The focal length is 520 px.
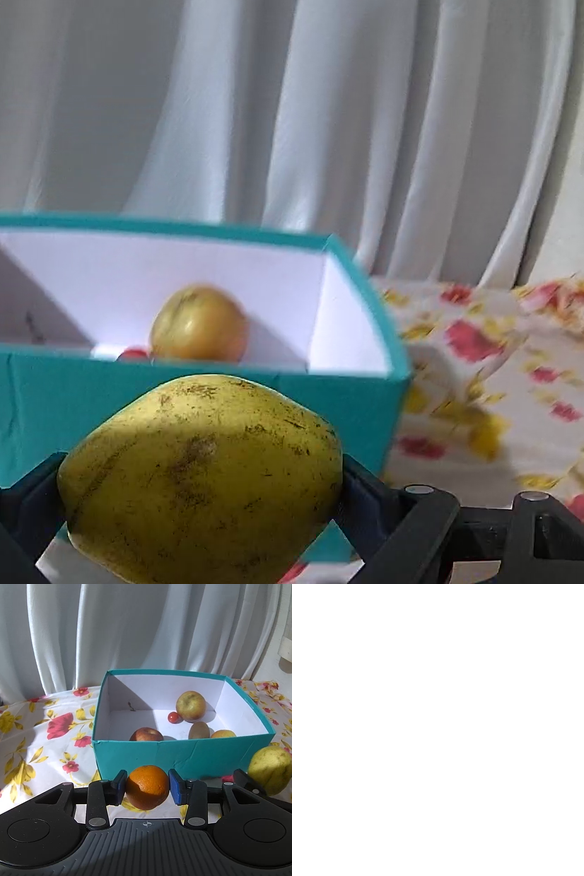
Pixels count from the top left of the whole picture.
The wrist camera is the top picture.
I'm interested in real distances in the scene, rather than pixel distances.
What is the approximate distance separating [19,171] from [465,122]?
1.591ft

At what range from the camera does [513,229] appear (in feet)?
2.158

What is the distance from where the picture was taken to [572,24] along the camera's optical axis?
0.532 metres

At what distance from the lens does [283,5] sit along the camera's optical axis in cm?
47.7

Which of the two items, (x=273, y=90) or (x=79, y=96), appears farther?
(x=273, y=90)

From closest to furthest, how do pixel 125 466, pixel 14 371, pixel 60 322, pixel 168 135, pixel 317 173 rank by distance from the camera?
pixel 125 466, pixel 14 371, pixel 60 322, pixel 168 135, pixel 317 173

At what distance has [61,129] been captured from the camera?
0.456 metres

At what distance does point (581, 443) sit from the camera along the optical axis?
372 mm

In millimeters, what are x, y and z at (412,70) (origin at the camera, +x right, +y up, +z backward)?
(137, 238, -529)

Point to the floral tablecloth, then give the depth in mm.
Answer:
(546, 427), 389 mm

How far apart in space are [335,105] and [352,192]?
100mm

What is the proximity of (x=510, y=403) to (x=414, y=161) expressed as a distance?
28.8cm

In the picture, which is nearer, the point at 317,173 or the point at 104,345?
the point at 104,345

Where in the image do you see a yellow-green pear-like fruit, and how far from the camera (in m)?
(200, 487), 0.095 m

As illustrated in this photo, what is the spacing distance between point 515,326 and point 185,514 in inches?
21.49

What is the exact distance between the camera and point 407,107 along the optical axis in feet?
1.786

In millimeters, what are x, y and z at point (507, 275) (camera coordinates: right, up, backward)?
(300, 27, -690)

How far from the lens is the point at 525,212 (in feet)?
2.119

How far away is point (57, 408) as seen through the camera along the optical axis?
0.619 ft
